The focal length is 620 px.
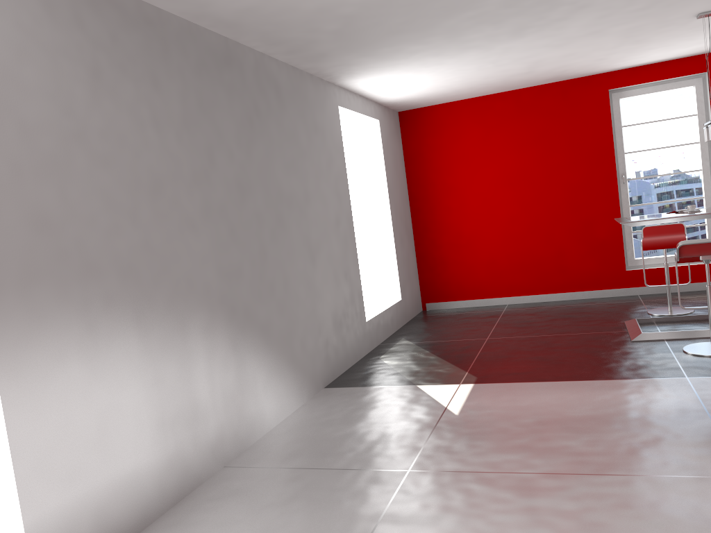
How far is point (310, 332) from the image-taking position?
4804 millimetres

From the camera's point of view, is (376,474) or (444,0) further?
(444,0)

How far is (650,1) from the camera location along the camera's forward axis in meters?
4.47

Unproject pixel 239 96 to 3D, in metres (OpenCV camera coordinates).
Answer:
(-0.77, -1.14, 4.12)

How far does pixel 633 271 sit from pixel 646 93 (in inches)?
80.7

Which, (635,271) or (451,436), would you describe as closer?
(451,436)

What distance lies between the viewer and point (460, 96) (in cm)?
737

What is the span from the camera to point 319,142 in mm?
5341

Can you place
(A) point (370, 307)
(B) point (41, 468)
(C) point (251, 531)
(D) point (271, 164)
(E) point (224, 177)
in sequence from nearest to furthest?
(B) point (41, 468), (C) point (251, 531), (E) point (224, 177), (D) point (271, 164), (A) point (370, 307)

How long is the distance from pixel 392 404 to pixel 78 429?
2246 millimetres

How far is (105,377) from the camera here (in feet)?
9.04

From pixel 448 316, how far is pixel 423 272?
83 centimetres

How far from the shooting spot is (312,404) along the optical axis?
453 cm

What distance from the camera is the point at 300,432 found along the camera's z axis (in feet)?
13.0

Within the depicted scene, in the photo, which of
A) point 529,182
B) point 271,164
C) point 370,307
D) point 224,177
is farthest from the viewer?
point 529,182

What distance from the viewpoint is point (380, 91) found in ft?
21.3

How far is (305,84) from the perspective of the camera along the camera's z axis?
17.0 ft

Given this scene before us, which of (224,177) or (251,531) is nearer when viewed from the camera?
(251,531)

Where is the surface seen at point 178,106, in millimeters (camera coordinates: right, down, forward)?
(-997, -899, 3460)

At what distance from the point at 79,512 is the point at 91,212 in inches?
50.4

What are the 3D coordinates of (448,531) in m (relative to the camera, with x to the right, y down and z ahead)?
(0.38, 1.09, 2.52)

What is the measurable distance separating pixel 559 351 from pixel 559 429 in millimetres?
1779

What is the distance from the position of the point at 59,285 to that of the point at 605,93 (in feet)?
21.2
